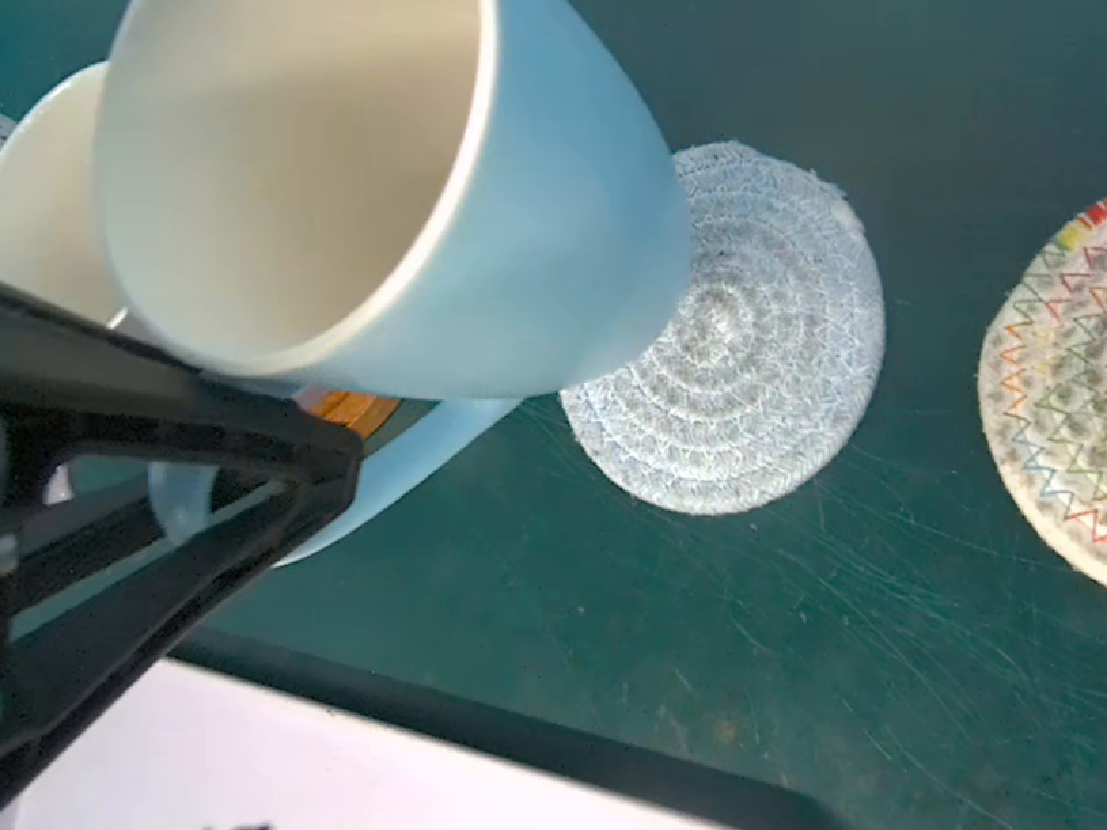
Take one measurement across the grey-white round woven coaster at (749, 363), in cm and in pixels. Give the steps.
True span ≈ 10.4 cm
Opposite edges: (662, 507), (821, 178)
Span in pixels = √((821 - 662)² + (507 - 178)²) = 365 px
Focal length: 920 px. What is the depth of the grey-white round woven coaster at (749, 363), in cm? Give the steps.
Distance = focal length · true span / span in pixels = 920 · 10.4 / 365 = 26.2 cm
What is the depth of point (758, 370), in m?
0.268
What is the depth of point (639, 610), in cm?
26.7
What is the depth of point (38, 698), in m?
0.120
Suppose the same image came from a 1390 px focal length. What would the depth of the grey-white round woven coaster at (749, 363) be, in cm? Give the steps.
Distance = focal length · true span / span in pixels = 1390 · 10.4 / 365 = 39.6 cm
